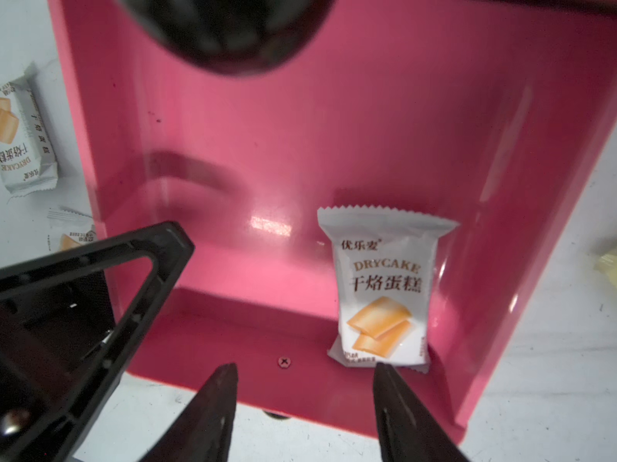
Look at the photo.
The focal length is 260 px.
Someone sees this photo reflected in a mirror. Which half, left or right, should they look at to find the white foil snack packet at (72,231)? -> right
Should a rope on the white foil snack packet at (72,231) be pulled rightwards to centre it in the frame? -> yes
